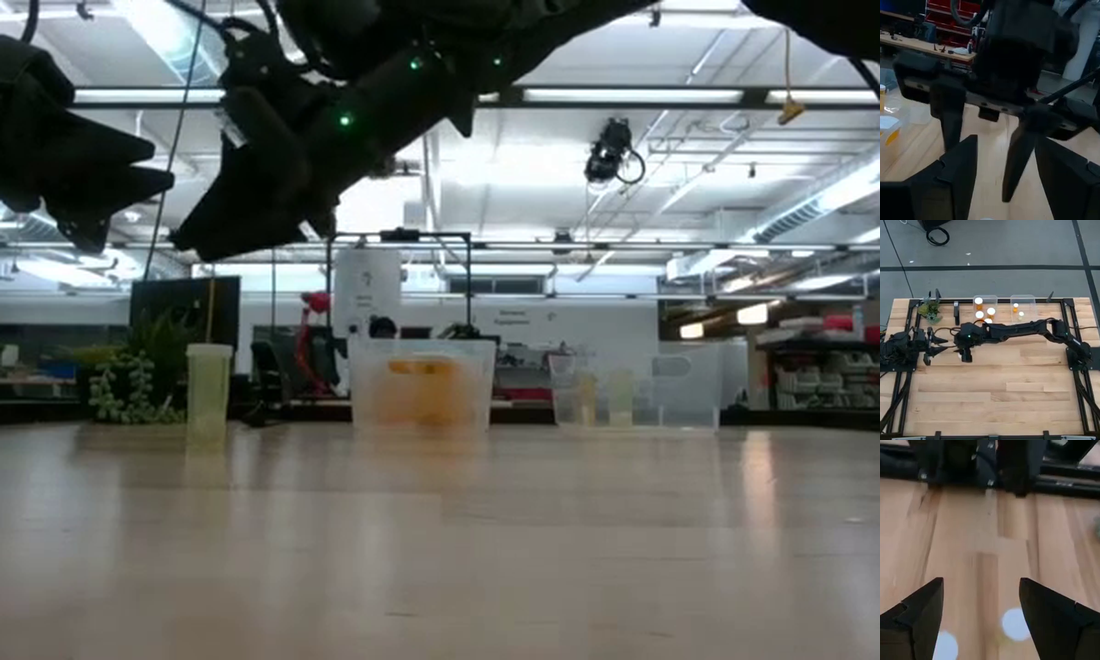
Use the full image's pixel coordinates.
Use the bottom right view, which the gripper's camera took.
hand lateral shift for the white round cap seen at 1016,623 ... right by 3.1 cm
